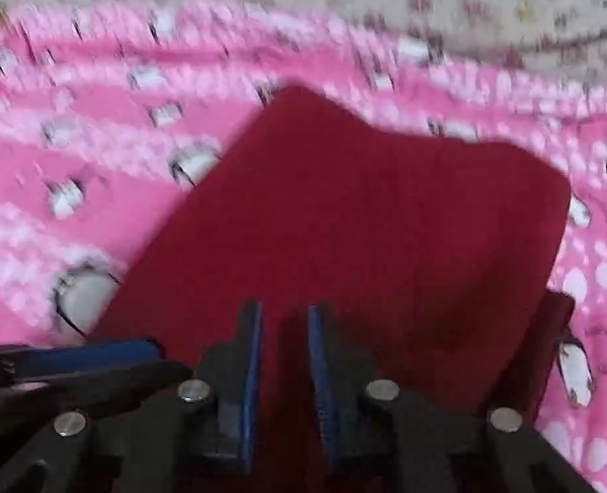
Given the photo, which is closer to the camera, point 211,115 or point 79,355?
point 79,355

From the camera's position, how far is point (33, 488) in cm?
4.8

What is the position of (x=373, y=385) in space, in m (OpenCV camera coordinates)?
(0.015, 0.030, 0.082)

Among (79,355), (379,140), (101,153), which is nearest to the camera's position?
(79,355)

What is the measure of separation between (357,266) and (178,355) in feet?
0.266

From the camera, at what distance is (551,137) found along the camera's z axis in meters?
0.312

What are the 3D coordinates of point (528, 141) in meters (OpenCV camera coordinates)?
(0.207, -0.090, 0.316)

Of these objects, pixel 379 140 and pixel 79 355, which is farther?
pixel 379 140

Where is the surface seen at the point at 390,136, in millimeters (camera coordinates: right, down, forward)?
(46, -57, 202)

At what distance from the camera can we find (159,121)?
1.182 ft

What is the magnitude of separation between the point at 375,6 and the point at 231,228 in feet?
1.105

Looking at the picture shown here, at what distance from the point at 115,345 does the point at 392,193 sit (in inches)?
5.27

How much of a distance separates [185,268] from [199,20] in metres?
0.383

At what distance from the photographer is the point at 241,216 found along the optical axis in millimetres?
185

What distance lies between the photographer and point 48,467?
5.1 centimetres

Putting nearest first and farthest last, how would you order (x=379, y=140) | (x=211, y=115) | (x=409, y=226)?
(x=409, y=226) → (x=379, y=140) → (x=211, y=115)

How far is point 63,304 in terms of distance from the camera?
21.3 cm

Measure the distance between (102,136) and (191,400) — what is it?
350 millimetres

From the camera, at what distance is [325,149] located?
0.677 ft

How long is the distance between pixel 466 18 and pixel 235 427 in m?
0.431

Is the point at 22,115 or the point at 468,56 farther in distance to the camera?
the point at 22,115

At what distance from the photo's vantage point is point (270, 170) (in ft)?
0.659

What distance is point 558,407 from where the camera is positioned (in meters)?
0.147
